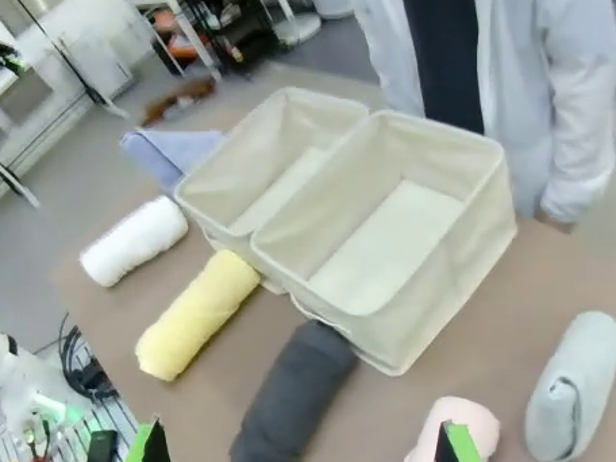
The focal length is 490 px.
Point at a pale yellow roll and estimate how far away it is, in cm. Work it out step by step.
Pixel: (215, 295)
Edges: (176, 300), (213, 333)
Size in the image = √((213 - 176)² + (333 - 300)²) = 50 px
Actual size ≈ 7.4 cm
Distance from the camera = focal length × actual size / size in the image = 490 × 7.4 / 50 = 72.5 cm
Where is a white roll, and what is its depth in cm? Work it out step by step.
Pixel: (149, 231)
Edges: (119, 221), (146, 260)
Size in the image = √((146 - 119)² + (260 - 221)²) = 47 px
Actual size ≈ 9.0 cm
Distance from the camera = focal length × actual size / size in the image = 490 × 9.0 / 47 = 93.8 cm
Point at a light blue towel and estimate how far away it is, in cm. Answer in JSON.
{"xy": [168, 154], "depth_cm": 91.4}
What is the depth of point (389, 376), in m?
0.592
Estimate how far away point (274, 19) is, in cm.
307.8
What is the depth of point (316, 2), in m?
2.979
